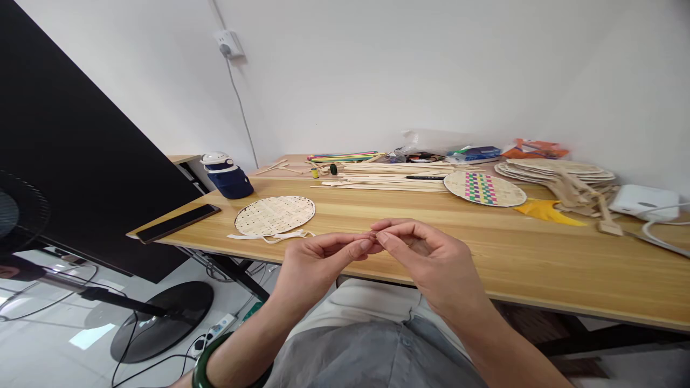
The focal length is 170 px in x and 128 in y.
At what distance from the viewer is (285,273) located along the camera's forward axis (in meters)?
0.162

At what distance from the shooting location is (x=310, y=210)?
0.451 metres

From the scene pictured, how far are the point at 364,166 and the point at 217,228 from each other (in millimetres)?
500

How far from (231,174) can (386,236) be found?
1.684ft

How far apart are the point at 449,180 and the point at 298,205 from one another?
45.3 centimetres

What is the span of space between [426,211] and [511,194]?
251 mm

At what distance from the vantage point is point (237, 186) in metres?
0.527

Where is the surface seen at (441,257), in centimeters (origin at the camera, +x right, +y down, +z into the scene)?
(8.6, 7.3, 14.9)

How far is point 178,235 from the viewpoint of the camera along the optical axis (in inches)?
16.20

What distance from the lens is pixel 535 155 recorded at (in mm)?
608

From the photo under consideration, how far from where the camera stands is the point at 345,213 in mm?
424

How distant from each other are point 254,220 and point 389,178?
16.83 inches

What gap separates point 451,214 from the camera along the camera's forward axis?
15.36 inches

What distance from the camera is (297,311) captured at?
14.8 cm

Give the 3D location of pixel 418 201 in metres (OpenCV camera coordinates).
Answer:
(0.197, 0.024, 0.443)

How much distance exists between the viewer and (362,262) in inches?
11.32

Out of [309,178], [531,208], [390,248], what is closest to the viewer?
[390,248]

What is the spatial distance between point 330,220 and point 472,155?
0.636 meters

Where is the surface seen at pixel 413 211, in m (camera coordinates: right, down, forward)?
(0.168, 0.054, 0.409)

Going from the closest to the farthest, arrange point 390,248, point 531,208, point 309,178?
point 390,248 → point 531,208 → point 309,178

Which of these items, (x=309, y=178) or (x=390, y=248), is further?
(x=309, y=178)
